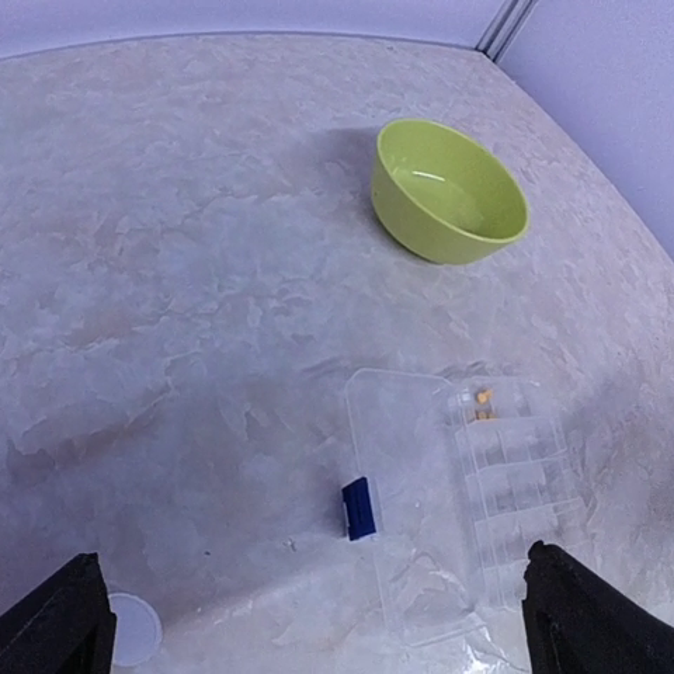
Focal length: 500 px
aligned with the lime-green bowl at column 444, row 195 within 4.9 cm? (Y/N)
N
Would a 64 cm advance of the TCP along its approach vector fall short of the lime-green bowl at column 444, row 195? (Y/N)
N
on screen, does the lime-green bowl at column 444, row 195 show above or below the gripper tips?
above
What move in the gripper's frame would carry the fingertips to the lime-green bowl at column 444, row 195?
right: 9.8 cm; up: 2.9 cm; forward: 29.2 cm
